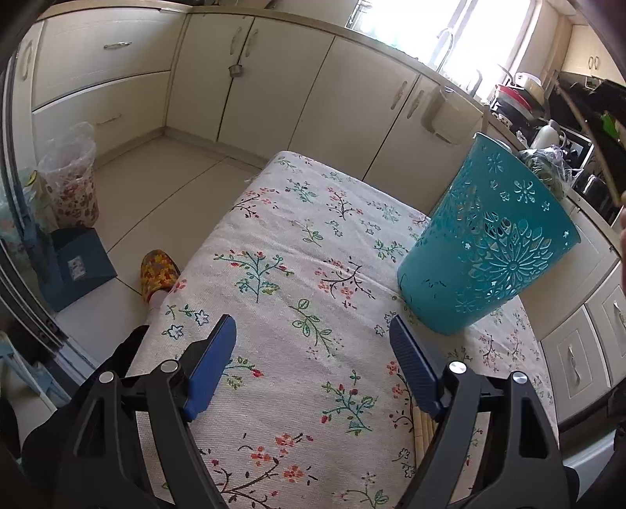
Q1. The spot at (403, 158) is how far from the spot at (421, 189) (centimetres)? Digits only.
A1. 17.6

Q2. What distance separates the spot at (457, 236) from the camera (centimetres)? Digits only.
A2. 16.1

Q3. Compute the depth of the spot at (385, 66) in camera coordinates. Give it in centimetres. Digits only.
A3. 70.6

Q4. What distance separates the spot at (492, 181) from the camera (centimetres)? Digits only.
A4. 12.7

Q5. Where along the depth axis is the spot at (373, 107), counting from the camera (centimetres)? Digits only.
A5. 83.0

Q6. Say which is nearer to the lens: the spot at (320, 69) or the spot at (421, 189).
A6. spot at (320, 69)

